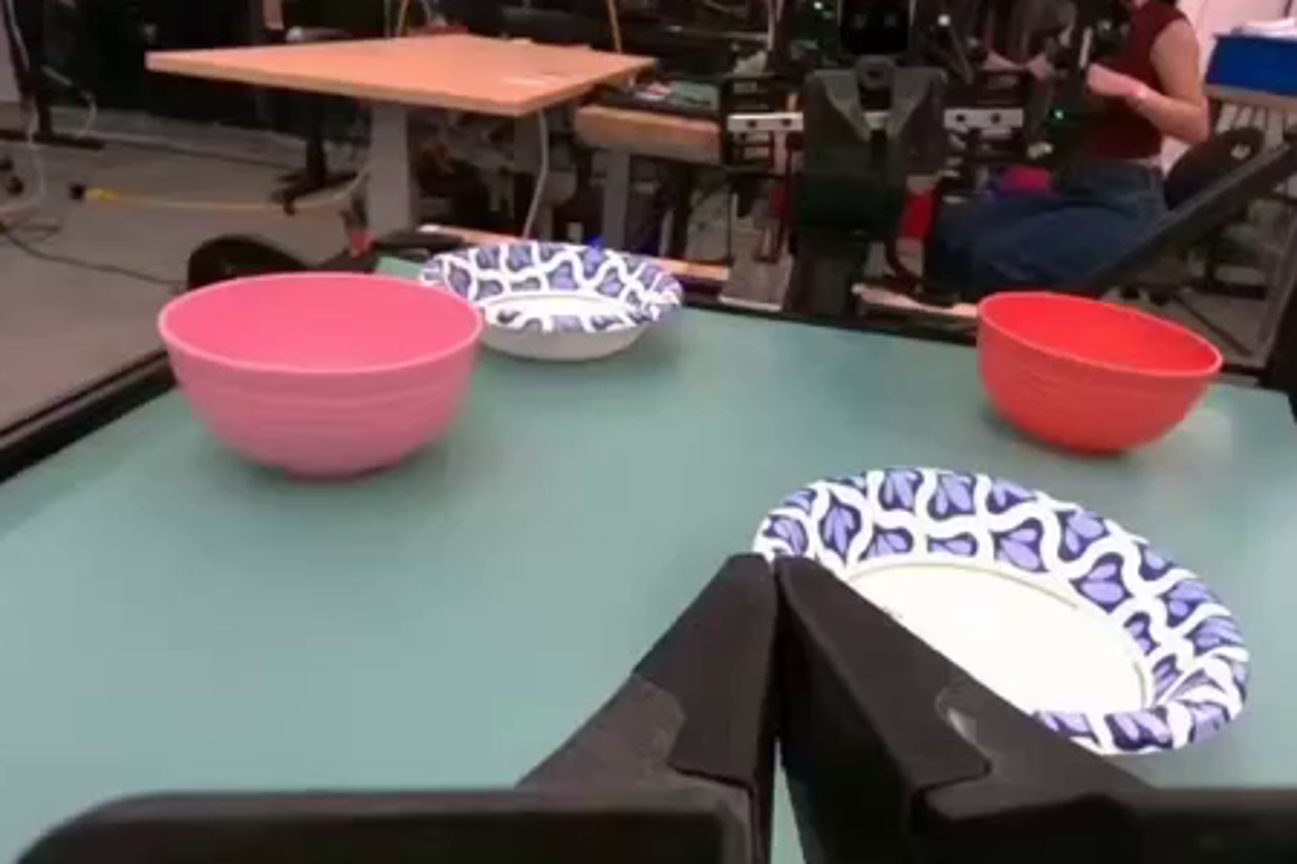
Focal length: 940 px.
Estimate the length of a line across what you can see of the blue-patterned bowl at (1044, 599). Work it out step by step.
Physical span ≈ 17.4 cm
Edge pixels: (842, 480), (1233, 716)
Apparent span = sqrt((1233 - 842)^2 + (716 - 480)^2) = 457 px
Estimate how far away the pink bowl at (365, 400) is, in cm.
40.6
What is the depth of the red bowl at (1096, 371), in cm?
54.7
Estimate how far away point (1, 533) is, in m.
0.387
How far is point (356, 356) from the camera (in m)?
0.532
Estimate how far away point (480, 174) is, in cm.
262.8
